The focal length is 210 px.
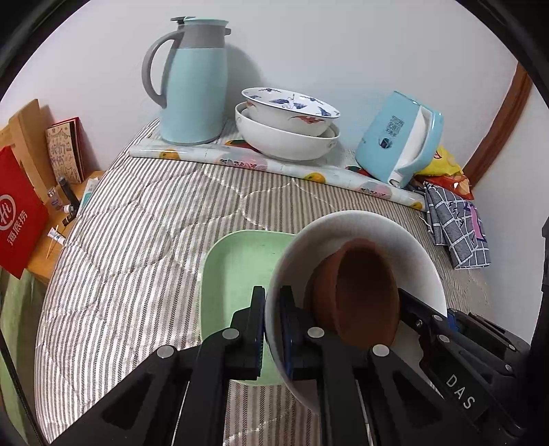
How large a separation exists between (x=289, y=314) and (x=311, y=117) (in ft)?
0.935

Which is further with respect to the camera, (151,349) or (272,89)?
(272,89)

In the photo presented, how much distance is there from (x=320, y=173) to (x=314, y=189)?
30 mm

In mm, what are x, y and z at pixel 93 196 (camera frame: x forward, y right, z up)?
(237, -276, 66)

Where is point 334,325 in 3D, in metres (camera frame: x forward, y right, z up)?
(0.087, 0.029, -0.039)

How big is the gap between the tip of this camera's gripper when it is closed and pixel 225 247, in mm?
89

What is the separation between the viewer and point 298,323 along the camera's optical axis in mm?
85

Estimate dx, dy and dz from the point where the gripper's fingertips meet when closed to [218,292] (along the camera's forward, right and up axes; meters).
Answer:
(0.058, -0.049, -0.015)

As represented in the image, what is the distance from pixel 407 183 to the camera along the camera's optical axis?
0.404 metres

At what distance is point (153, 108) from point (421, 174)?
0.678 m

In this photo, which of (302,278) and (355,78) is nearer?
(302,278)

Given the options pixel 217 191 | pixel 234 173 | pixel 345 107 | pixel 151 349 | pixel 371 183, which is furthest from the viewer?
pixel 345 107

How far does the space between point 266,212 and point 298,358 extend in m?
0.236

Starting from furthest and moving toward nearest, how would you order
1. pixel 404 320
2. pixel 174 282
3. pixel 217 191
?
pixel 217 191 → pixel 174 282 → pixel 404 320

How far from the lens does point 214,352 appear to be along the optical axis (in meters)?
0.066

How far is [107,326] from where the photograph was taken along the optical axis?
158 millimetres

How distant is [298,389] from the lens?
7.6 cm

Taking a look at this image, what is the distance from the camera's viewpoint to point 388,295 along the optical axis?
0.396 ft

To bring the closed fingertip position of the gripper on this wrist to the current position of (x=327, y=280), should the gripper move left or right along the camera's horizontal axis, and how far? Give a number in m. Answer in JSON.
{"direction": "right", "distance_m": 0.027}

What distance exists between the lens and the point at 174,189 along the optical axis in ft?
0.912

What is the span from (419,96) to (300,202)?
451 mm

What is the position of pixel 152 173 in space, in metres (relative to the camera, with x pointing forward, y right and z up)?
(0.287, -0.188, 0.105)

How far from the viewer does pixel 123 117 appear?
14.79 inches

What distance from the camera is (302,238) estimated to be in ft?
0.354

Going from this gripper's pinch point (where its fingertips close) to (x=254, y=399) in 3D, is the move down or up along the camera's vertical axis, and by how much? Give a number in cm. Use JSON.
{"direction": "down", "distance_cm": 11.6}

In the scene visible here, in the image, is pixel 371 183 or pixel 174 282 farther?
pixel 371 183
